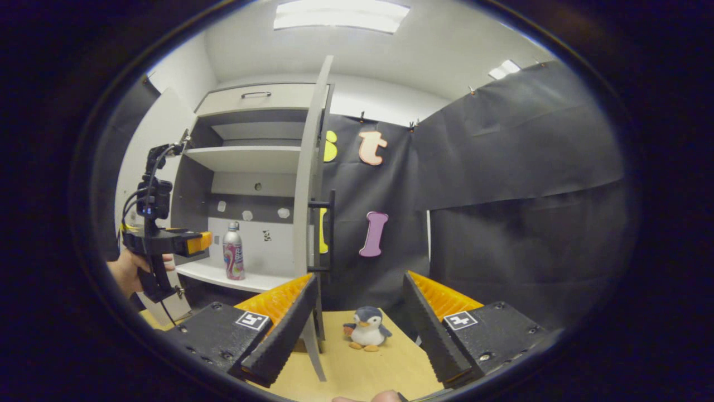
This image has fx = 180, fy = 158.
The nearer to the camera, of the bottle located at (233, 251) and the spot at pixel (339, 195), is the bottle located at (233, 251).
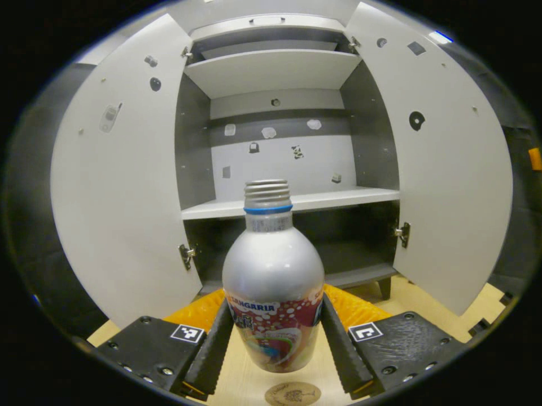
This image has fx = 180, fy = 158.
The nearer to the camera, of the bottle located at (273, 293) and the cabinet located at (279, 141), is the bottle.
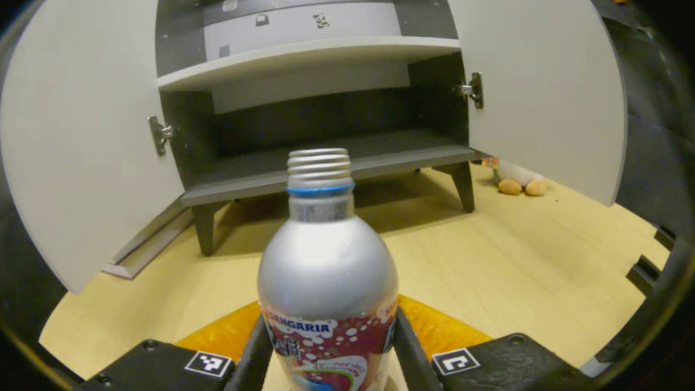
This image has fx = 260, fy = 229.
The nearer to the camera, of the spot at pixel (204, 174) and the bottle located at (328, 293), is the bottle located at (328, 293).
